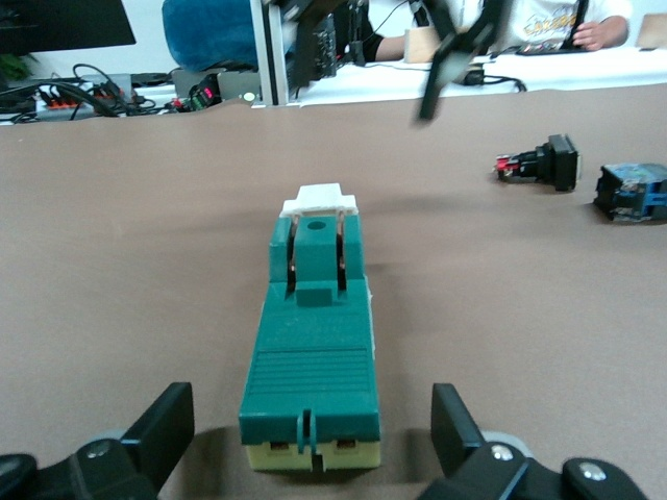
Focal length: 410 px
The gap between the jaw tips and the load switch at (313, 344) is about 4 centimetres.
